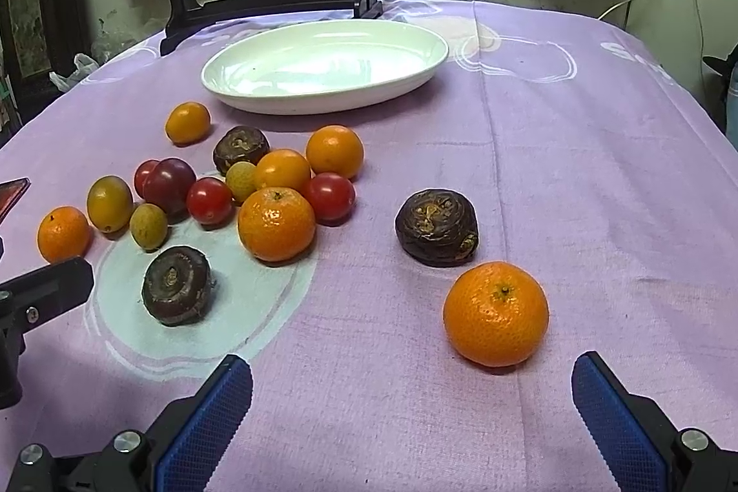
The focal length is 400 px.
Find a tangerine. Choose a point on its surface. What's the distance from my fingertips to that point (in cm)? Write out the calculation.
Where the fingertips would meet: at (417, 355), depth ≈ 12.9 cm
Tangerine: at (496, 307), depth ≈ 15.3 cm
Ahead = object depth - fingertip depth = 15.3 - 12.9 = 2.4 cm
Right of the fingertips ≈ 3.1 cm
Down from the fingertips ≈ -1.2 cm
Total distance = √(ahead² + right² + down²) = √(2.4² + 3.1² + (-1.2)²) = 4.1 cm
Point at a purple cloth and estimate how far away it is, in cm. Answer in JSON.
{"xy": [396, 491], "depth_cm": 13.0}
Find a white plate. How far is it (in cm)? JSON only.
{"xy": [323, 65], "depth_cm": 40.8}
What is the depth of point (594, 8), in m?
0.963
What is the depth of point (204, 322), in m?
0.182
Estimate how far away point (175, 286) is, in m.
0.175
